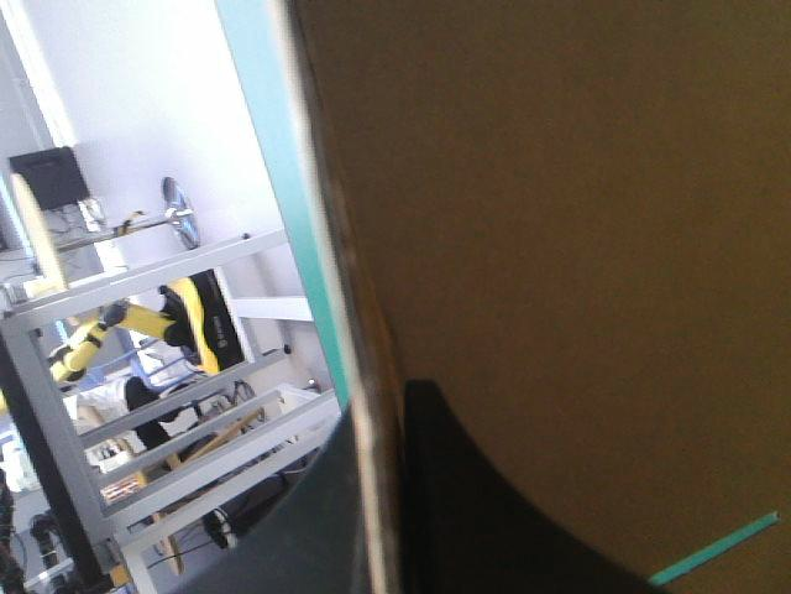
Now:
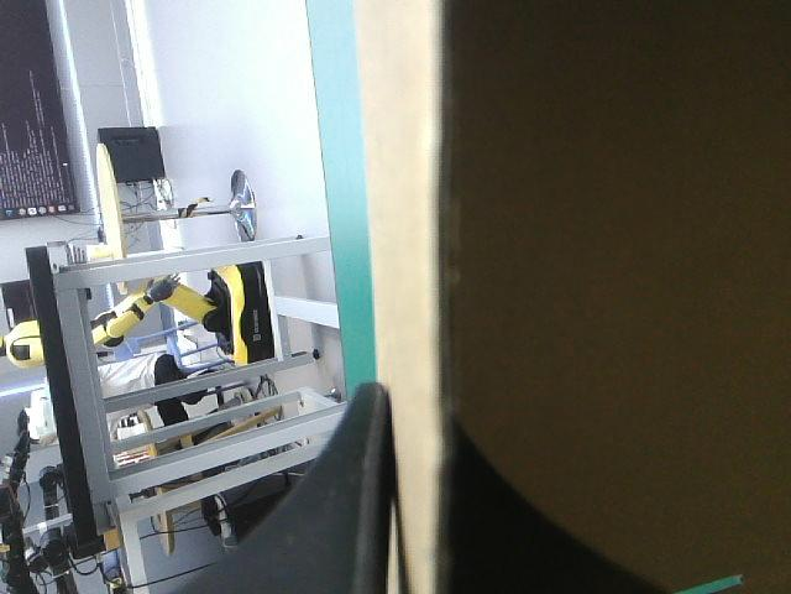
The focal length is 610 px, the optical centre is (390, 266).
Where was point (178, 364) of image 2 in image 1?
[147, 384]
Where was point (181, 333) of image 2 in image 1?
[143, 353]
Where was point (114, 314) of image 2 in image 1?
[70, 348]
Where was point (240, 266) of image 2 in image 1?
[192, 277]
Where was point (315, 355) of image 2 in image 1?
[286, 351]
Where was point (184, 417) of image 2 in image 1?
[166, 437]
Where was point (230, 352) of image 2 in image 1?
[198, 362]
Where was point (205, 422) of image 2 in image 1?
[189, 438]
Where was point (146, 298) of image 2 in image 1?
[100, 325]
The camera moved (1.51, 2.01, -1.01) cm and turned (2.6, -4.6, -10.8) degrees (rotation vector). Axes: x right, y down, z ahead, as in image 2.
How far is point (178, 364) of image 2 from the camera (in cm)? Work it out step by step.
Match in image 1: (147, 384)
Lens distortion: small
With the camera's turn undone = (147, 384) rotated by (-2.6, 4.6, 10.8) degrees = (180, 367)
Disparity in y = 367 − 364 = 3 px, too small to triangulate
Depth by eye ≈ 338.2 cm
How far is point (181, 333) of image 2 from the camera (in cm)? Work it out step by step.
Match in image 1: (143, 353)
Lens distortion: small
With the camera's turn undone = (143, 353) rotated by (-2.6, 4.6, 10.8) degrees = (183, 336)
Disparity in y = 336 − 333 = 3 px, too small to triangulate
Depth by eye ≈ 357.3 cm
